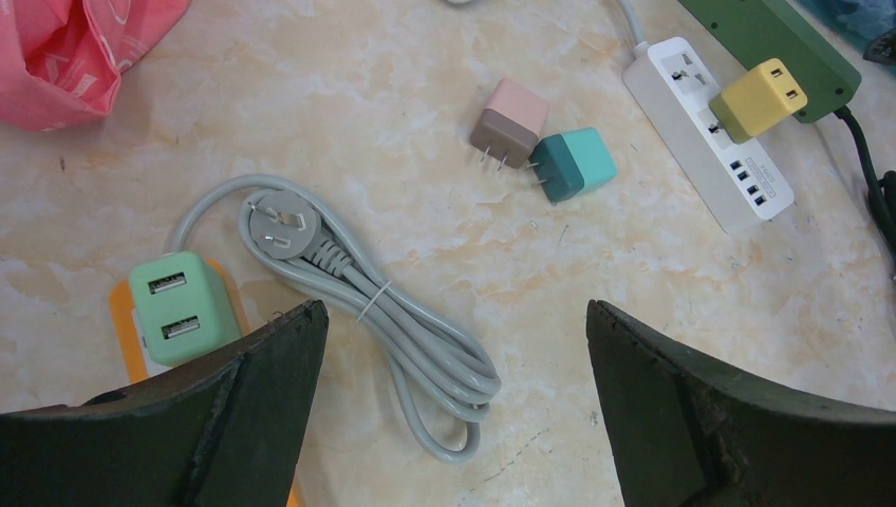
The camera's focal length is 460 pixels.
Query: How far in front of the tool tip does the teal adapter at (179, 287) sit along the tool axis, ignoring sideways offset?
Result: about 0.018 metres
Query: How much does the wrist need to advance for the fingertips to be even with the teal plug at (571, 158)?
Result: about 0.160 metres
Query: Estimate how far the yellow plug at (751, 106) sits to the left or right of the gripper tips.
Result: right 0.209 metres
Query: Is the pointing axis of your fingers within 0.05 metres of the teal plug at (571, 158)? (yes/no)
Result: no
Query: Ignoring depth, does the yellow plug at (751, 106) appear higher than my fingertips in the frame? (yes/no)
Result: yes
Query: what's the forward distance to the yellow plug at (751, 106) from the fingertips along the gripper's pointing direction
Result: about 0.205 metres
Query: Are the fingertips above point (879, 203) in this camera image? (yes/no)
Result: no
